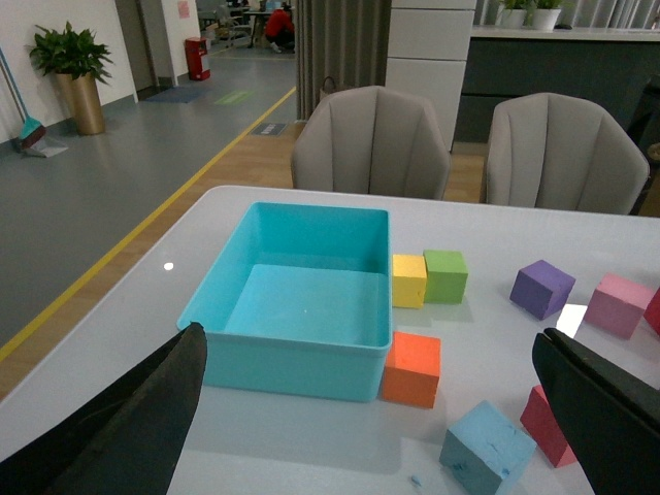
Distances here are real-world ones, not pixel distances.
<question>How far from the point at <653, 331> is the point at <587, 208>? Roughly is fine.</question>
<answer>About 0.53m apart.</answer>
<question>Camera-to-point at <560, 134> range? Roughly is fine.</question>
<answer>Looks like 1.01m.</answer>
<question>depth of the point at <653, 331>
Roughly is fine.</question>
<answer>I'd estimate 0.60m.</answer>
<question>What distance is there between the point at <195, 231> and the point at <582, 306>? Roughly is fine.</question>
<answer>They're about 0.71m apart.</answer>
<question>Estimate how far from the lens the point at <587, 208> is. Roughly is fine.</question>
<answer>Looks like 1.04m.</answer>
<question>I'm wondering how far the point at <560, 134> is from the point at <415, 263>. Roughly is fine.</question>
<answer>It comes to 0.66m.</answer>
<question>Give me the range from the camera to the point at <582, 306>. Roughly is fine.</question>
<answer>The point at <582, 306> sits about 0.64m away.</answer>
